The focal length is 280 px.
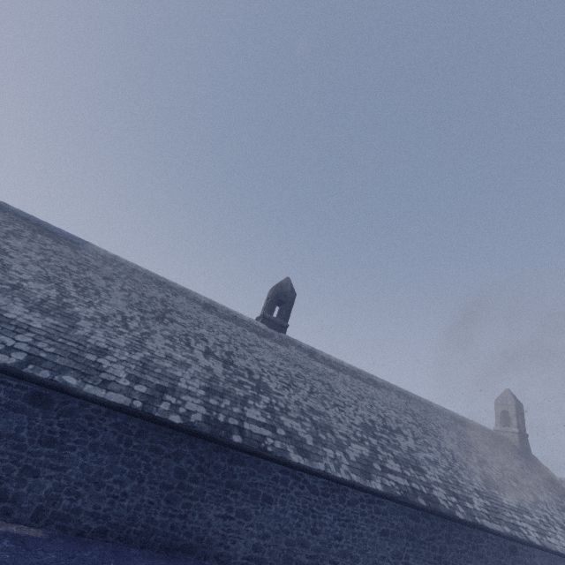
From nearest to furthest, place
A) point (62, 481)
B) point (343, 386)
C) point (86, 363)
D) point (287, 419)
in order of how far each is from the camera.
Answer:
point (62, 481)
point (86, 363)
point (287, 419)
point (343, 386)

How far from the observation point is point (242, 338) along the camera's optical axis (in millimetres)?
15039

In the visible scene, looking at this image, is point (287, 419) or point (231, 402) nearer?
point (231, 402)

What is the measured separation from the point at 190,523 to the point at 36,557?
3.39 metres

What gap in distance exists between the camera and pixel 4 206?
45.2ft

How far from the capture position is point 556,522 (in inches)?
595

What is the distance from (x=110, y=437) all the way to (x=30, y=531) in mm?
2172

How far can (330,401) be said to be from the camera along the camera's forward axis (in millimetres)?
14094

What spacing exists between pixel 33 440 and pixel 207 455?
4.36 metres

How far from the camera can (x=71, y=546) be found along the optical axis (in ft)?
20.9

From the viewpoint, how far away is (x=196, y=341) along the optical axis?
1243 cm

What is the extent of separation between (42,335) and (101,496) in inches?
190

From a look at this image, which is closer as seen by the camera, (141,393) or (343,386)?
(141,393)

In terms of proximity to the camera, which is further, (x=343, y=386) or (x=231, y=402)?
(x=343, y=386)

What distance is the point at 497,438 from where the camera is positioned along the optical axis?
21.9 m

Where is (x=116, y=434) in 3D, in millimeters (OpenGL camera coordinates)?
(-4536, -4174, -7742)

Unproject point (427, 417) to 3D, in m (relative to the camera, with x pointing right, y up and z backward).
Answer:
(9.57, -8.88, -18.62)

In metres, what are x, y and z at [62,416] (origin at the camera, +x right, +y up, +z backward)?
(-5.77, -3.50, -7.40)

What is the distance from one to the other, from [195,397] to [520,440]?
27.0m

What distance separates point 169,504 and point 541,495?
21.9 m

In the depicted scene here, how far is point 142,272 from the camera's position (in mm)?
15453

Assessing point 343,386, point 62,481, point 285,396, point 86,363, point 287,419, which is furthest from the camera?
point 343,386

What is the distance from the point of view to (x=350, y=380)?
17734mm
